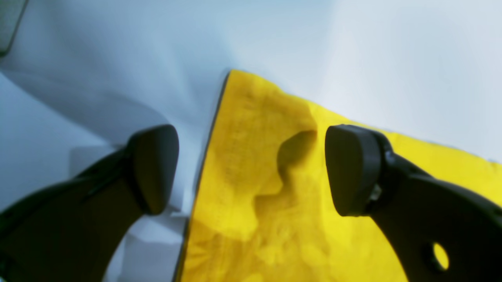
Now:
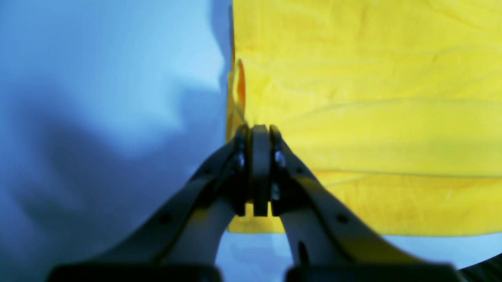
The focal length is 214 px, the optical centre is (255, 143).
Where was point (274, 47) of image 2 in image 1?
out of view
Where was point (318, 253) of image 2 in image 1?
on the gripper
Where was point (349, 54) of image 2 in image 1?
out of view
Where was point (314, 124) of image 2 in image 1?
out of view
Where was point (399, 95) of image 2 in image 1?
out of view
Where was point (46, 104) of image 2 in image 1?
out of view
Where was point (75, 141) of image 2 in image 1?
out of view
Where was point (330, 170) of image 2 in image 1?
out of view
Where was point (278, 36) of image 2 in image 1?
out of view
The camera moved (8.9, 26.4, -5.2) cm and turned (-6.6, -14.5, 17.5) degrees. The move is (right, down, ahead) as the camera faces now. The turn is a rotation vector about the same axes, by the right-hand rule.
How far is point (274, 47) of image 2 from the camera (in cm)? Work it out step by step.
Same point in image 1: out of view, so can't triangulate
Estimated depth: about 16.2 cm
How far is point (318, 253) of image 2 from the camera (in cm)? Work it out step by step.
Same point in image 1: it moves with the camera, so can't triangulate
Estimated depth: about 6.4 cm
